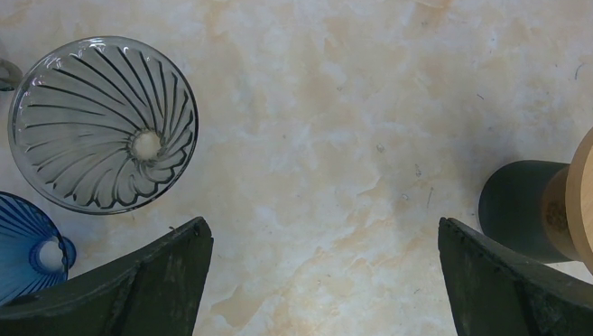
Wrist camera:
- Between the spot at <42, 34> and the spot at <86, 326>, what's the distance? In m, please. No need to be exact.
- Around 0.34 m
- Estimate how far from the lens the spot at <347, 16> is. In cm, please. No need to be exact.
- Around 35 cm
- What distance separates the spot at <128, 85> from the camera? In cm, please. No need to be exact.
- Around 28 cm
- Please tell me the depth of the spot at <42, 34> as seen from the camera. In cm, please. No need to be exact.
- Around 33 cm
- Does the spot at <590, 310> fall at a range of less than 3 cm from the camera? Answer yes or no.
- No
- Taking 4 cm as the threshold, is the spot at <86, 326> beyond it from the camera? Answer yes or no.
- Yes
